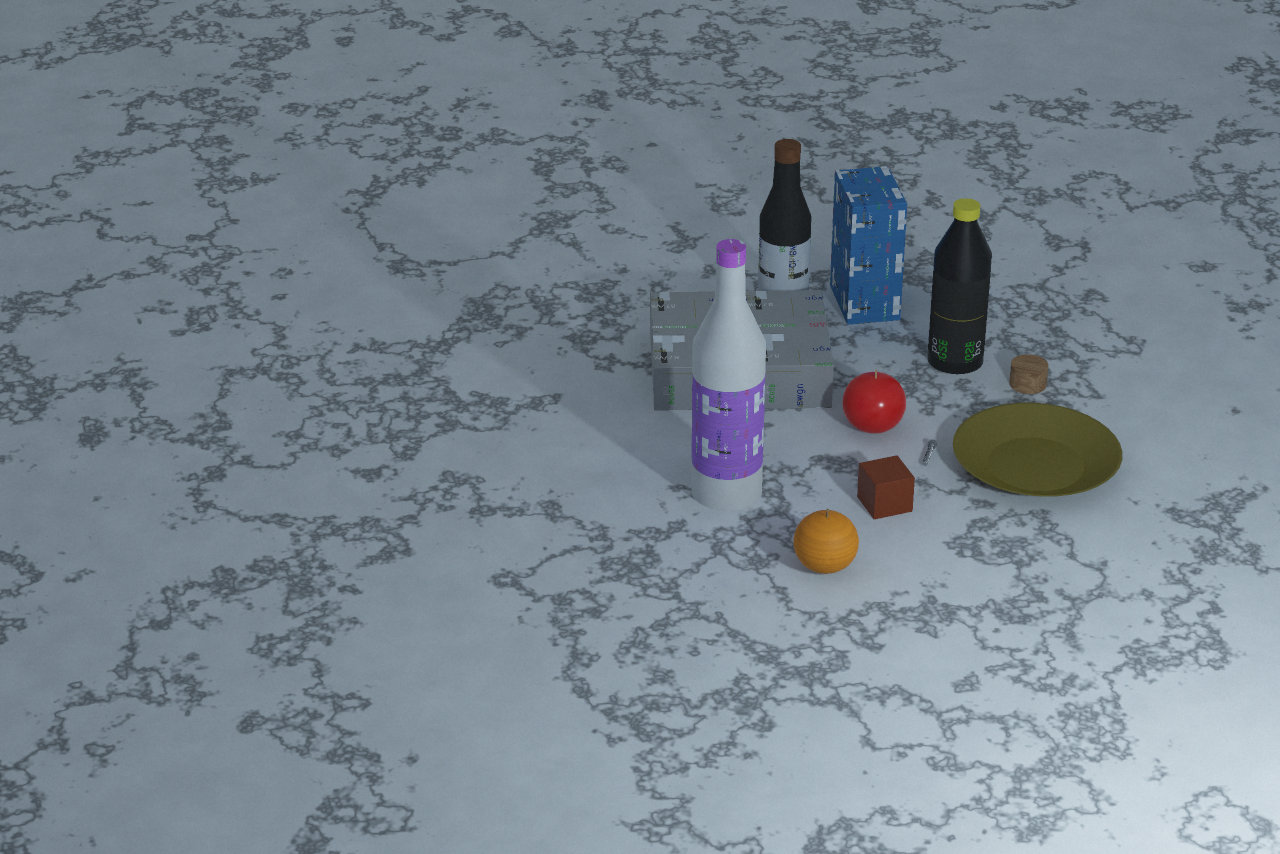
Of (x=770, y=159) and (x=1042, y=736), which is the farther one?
(x=770, y=159)

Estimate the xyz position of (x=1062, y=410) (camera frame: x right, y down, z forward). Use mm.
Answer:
(468, -18, 2906)

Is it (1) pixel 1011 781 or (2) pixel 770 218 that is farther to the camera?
(2) pixel 770 218

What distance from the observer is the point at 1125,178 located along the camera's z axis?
3408mm

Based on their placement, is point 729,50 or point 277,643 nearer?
point 277,643

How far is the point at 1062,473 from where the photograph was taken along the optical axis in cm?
283.6

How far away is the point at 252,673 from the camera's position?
255.9 centimetres

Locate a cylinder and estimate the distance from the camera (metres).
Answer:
[1028,374], 2.963 metres

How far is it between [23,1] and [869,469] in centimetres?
173.7

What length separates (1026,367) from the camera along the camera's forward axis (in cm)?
297.4

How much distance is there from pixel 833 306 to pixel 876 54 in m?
0.70

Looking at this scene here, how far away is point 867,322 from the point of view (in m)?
3.11

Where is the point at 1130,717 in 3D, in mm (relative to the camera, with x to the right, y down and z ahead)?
(468, 277, 2500)

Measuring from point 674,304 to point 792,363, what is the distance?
183mm

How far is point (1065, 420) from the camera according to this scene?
2.90 metres

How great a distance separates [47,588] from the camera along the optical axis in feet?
8.78

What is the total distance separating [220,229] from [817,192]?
2.503ft

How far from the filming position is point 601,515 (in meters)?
2.78
